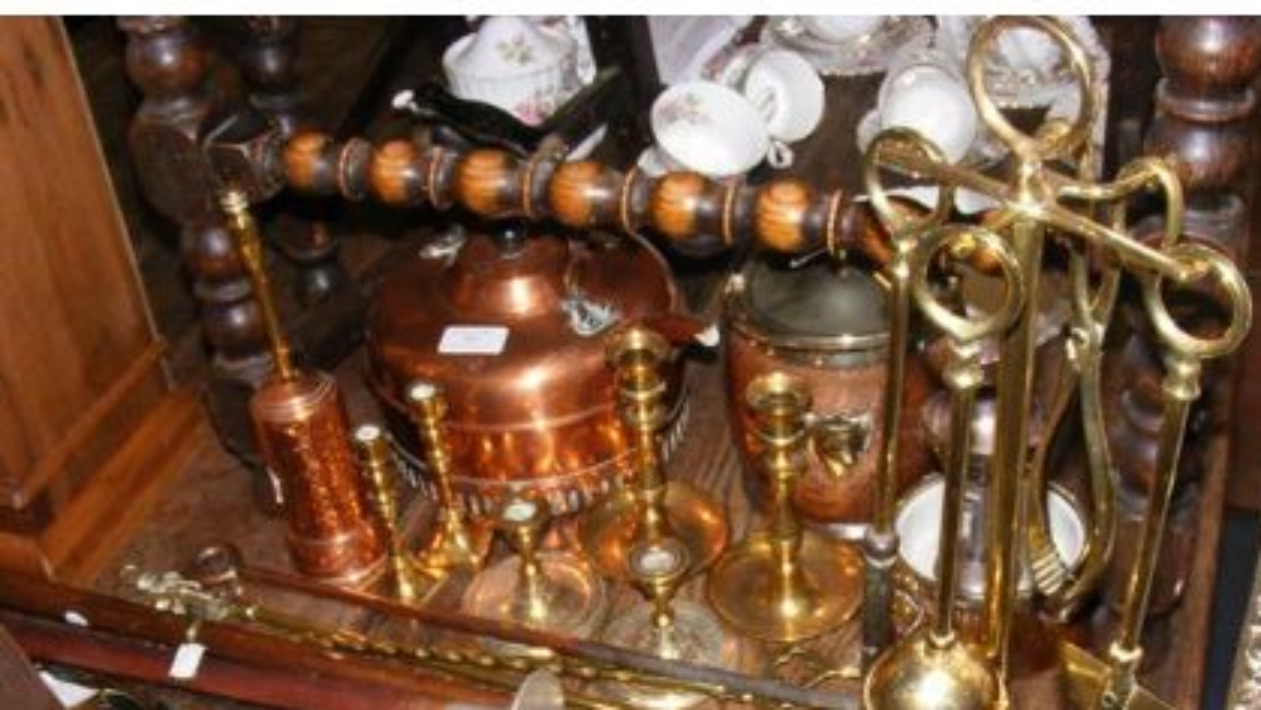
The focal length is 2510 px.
Input: The brass fire shovel is how far from the camera?
Output: Looking through the camera, the brass fire shovel is about 1.17 metres away.
Input: From this vantage point, how far off is the short brass candlestick seen at (786, 552)?
Output: The short brass candlestick seen at (786, 552) is at a depth of 1.42 metres.
Input: the depth at the copper kettle?
Output: The camera's distance to the copper kettle comes out to 1.42 metres.
Input: What's the camera depth reading for the point at (76, 347)?
Output: The point at (76, 347) appears at a camera distance of 1.51 metres.
Input: What's the as-the-crow-flies distance from the short brass candlestick seen at (786, 552) to the brass fire shovel seen at (1106, 690)?
Output: The distance from the short brass candlestick seen at (786, 552) to the brass fire shovel seen at (1106, 690) is 0.29 metres.
Input: Can you tell how far the point at (495, 669) is from the camera?
Output: From the viewpoint of this photo, the point at (495, 669) is 1.37 metres away.
